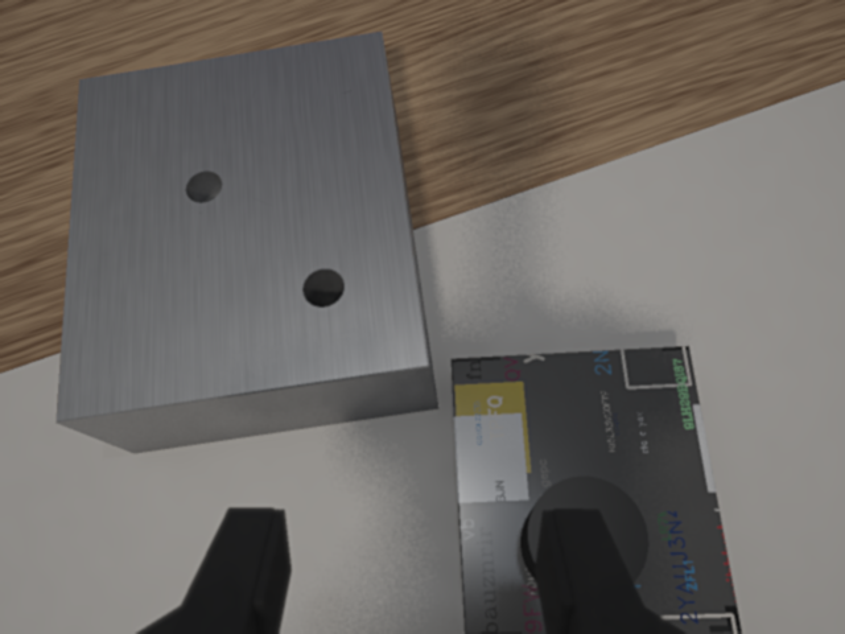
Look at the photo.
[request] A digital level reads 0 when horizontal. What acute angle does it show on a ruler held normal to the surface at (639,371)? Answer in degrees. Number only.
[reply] 90
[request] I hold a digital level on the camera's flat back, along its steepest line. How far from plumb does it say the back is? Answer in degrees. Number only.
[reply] 68
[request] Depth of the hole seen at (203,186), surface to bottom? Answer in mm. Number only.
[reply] 13
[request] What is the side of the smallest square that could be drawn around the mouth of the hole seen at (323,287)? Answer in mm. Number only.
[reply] 12
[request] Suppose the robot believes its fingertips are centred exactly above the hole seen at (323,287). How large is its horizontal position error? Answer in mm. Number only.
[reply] 82
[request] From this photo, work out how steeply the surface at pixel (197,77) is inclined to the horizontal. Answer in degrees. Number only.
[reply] 0
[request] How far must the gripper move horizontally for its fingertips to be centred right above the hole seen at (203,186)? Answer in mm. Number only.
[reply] 132
